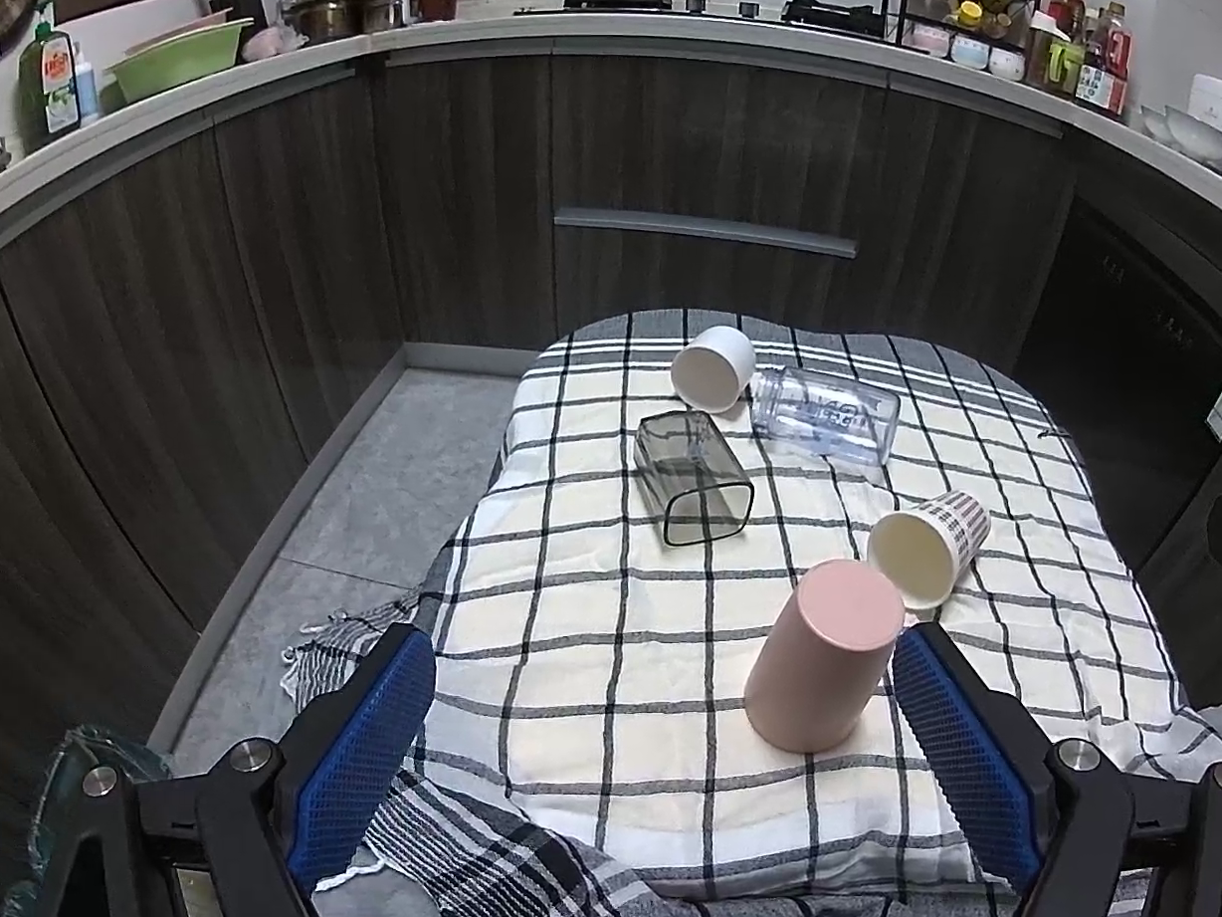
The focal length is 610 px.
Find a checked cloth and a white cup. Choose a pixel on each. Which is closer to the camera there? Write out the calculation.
Checked cloth: at (631, 662), depth ≈ 37.4 cm
White cup: at (713, 367), depth ≈ 54.4 cm
Comparison: 37.4 < 54.4
Closer to the camera: checked cloth
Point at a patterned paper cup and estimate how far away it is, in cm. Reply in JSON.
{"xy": [925, 548], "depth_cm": 39.1}
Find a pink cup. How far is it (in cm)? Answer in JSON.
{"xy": [823, 671], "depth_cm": 28.3}
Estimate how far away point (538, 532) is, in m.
0.45
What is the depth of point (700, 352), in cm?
54.3
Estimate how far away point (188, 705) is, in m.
0.69
